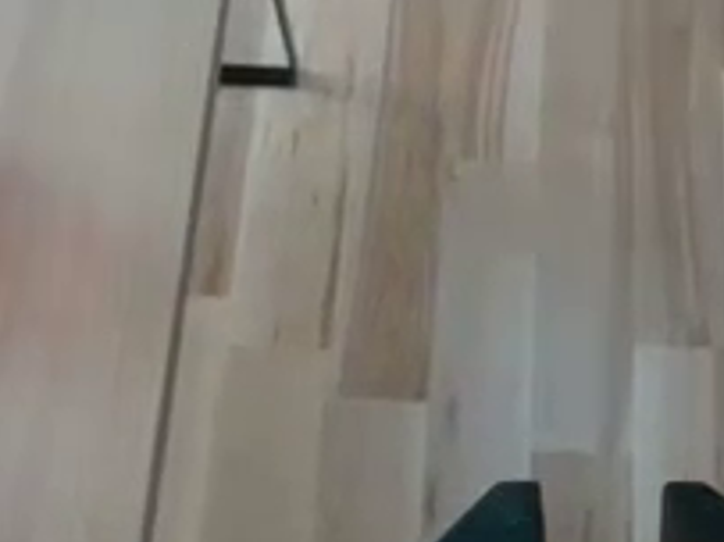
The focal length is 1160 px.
- Estimate how far the spot at <436, 269> lies from the spot at <133, 358> in the physical scene. In cm, please.
- Approx. 19.5 centimetres
- what is distance between the spot at <547, 26> and the spot at <411, 172>
In cm, please.
- Approx. 10.5 centimetres
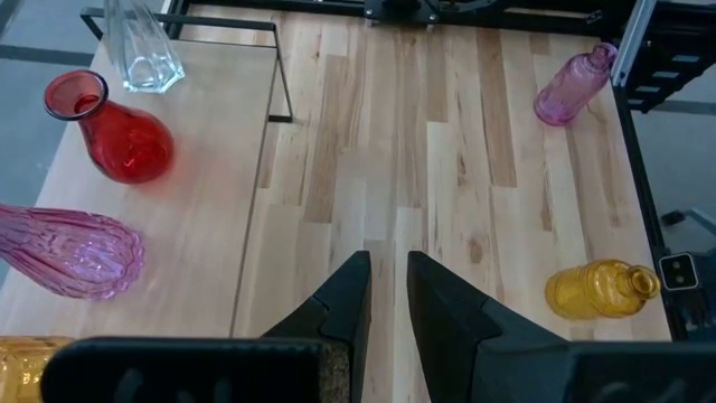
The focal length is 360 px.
- Estimate how far the spot at <689, 121> lies from the spot at <190, 105> in the physical scene. In cm, please.
- Approx. 214.2 centimetres
- what is distance between the spot at <512, 80> and the spot at <700, 271>
In cm, please.
- Approx. 36.9 centimetres
